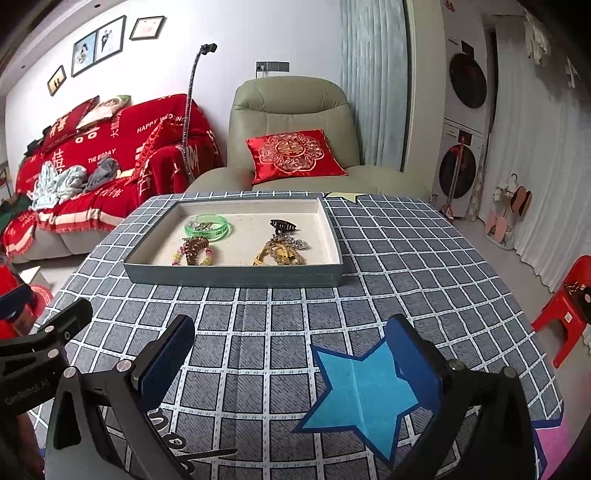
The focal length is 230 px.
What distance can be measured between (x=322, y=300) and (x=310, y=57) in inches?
76.16

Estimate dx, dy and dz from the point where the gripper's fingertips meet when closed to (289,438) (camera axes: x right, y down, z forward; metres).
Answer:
(-0.001, 0.108, 0.003)

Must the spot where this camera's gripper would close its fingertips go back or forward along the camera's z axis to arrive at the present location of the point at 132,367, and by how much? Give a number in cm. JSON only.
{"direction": "back", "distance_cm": 7.0}

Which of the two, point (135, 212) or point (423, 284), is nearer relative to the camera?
point (423, 284)

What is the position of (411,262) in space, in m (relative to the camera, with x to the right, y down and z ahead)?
(0.189, 0.016, 0.317)

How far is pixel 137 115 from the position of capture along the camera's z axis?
3.826 feet

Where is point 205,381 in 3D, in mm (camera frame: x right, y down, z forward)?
(-76, 116, 170)

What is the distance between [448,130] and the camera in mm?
1247

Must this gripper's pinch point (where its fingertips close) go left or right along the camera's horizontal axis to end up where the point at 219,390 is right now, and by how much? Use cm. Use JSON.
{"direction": "left", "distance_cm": 6.2}

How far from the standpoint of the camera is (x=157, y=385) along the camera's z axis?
64mm

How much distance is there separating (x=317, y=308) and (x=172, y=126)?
47.26 inches

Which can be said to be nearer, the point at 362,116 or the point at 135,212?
the point at 135,212

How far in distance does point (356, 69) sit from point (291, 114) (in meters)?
0.623

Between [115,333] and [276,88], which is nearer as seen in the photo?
[115,333]

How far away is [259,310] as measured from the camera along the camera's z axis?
24.4cm

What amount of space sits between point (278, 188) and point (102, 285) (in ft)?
2.269

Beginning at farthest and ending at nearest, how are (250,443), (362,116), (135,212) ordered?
(362,116), (135,212), (250,443)

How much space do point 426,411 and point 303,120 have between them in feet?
4.534

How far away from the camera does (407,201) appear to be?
528mm

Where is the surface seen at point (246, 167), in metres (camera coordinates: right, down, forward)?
(-0.234, -0.465, 1.167)

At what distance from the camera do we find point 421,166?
3.707 feet

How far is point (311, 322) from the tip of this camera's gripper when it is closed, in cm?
11.2

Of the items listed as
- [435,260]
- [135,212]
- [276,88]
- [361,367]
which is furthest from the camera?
[276,88]

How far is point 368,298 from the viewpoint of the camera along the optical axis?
259 millimetres

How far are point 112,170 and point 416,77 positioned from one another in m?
1.990

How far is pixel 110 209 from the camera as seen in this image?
883 millimetres

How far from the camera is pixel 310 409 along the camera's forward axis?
15.4cm
